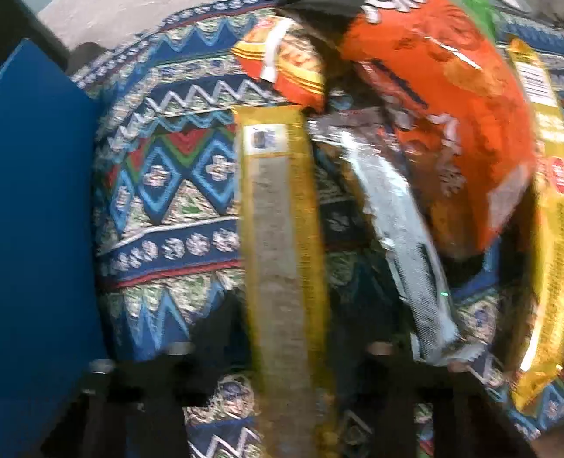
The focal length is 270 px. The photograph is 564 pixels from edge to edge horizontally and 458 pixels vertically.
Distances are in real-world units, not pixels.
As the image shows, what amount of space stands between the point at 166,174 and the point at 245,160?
0.06m

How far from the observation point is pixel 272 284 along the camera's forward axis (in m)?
0.10

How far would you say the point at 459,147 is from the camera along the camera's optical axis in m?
0.09

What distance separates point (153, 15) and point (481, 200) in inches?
34.70

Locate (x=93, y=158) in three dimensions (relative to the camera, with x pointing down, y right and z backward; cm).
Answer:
(-5.8, -15.5, -17.6)

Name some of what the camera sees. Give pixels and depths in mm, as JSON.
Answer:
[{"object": "patterned cloth", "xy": [175, 195], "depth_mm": 138}, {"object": "silver pack", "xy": [402, 239], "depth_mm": 111}, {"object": "big orange bag", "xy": [446, 108], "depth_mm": 85}, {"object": "long gold biscuit pack", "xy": [280, 265], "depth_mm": 103}]

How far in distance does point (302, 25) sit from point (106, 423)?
0.16 m

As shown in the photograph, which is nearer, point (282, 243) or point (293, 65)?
point (282, 243)

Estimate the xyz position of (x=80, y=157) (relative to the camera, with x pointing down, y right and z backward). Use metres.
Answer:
(-0.054, -0.154, -0.158)

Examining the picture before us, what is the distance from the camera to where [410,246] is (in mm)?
109

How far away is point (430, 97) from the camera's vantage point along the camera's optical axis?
0.09 m

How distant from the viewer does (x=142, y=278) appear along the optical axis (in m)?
0.13

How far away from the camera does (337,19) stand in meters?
0.08

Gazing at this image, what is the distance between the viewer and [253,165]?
11.4 centimetres

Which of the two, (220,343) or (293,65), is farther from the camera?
(293,65)

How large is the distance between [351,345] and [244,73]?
0.17m

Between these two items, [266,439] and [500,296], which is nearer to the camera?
[266,439]

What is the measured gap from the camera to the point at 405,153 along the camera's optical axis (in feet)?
0.44
